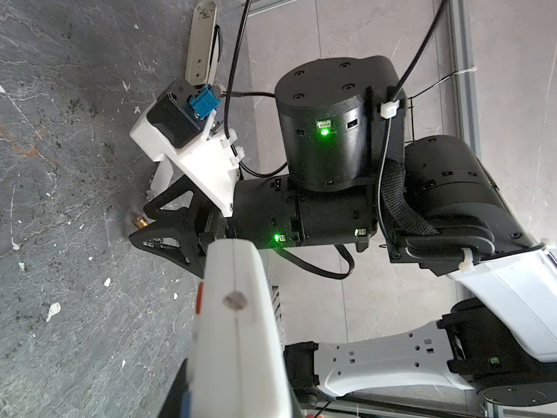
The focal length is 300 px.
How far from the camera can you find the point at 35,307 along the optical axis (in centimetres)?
17.5

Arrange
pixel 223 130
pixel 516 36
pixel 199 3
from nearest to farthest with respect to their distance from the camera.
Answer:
pixel 223 130, pixel 199 3, pixel 516 36

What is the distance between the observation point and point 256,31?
813mm

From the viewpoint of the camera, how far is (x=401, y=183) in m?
0.205

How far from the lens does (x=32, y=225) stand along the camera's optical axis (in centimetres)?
17.7

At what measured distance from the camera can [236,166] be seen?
255 mm

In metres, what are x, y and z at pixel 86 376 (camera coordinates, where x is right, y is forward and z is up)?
(-0.150, 0.211, -0.122)

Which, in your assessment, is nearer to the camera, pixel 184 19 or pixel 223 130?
pixel 223 130

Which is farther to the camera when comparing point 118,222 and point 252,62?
point 252,62

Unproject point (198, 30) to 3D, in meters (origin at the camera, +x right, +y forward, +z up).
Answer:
(-0.125, 0.441, 0.257)

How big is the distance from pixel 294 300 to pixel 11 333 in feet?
2.439

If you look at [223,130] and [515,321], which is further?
[515,321]

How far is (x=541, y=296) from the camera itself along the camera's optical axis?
0.271 m

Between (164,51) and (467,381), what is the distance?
0.508 m

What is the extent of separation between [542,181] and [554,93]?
17.1 cm

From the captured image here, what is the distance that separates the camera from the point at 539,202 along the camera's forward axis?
73.9 cm

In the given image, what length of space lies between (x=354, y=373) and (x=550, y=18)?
0.782m

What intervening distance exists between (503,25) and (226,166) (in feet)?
2.565

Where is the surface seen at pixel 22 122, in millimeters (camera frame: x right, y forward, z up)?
(-172, 174, 55)

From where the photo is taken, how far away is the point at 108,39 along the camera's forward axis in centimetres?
26.1

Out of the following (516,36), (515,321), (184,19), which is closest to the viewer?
(515,321)

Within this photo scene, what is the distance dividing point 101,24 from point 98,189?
148mm

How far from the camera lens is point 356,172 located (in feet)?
0.661
